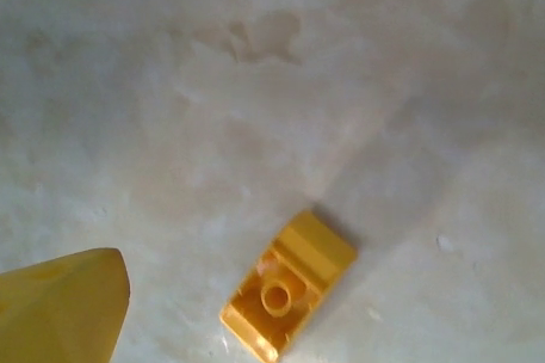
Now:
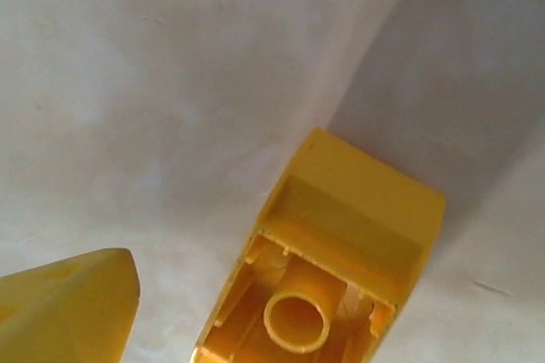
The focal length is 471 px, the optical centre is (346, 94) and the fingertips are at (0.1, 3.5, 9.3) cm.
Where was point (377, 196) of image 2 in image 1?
[324, 243]
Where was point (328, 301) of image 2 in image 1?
[293, 290]
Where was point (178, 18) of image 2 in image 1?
[252, 145]
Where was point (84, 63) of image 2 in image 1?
[201, 157]
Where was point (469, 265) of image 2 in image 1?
[368, 296]
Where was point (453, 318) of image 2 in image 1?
[357, 326]
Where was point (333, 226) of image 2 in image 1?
[302, 254]
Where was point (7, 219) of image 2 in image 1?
[138, 230]
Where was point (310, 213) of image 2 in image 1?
[293, 246]
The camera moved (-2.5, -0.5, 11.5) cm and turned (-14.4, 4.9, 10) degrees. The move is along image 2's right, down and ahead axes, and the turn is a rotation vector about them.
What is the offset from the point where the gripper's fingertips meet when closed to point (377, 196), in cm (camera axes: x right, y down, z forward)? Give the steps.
Same point in image 1: (324, 243)
Lens distortion: small
Corrected for the turn = (324, 243) rotated by (14.4, -4.9, -10) degrees = (300, 126)
Parallax in x = 300 − 377 = -77 px
Pixels from centre = 300 − 346 = -46 px
Depth = (focal length × move right − pixels from centre × move ahead) ÷ parallax = (471 × (-2.5) − (-46) × 11.5) ÷ (-77) = (-1177.5 − (-529)) ÷ (-77) = -648.5 ÷ (-77) = 8.4 cm
Right of the camera = (x − centre x) × depth ÷ focal length = (377 − 346) × 8.4 ÷ 471 = 0.6 cm
Down from the camera = (y − centre y) × depth ÷ focal length = (196 − 94) × 8.4 ÷ 471 = 1.8 cm
From the fingertips = (right, down, depth) − fingertips = (0.6, 1.8, 8.4) − (0.1, 3.5, 9.3) = (0.5, -1.7, -0.9) cm
If I closed now, would that point be between the fingertips? no
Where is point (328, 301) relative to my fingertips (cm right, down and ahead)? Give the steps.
Same point in image 1: (293, 290)
Lens distortion: small
Corrected for the turn = (293, 290) rotated by (14.4, -4.9, -10) degrees = (280, 173)
Parallax in y = 173 − 301 = -128 px
Pixels from centre = 173 − 94 = 79 px
Depth = (focal length × move down − pixels from centre × move ahead) ÷ parallax = (471 × (-0.5) − 79 × 11.5) ÷ (-128) = (-235.5 − 908.5) ÷ (-128) = -1144 ÷ (-128) = 8.9 cm
Right of the camera = (x − centre x) × depth ÷ focal length = (328 − 346) × 8.9 ÷ 471 = -0.3 cm
Down from the camera = (y − centre y) × depth ÷ focal length = (301 − 94) × 8.9 ÷ 471 = 3.9 cm
From the fingertips = (right, down, depth) − fingertips = (-0.3, 3.9, 8.9) − (0.1, 3.5, 9.3) = (-0.4, 0.4, -0.4) cm
If I closed now, would that point be between the fingertips? yes
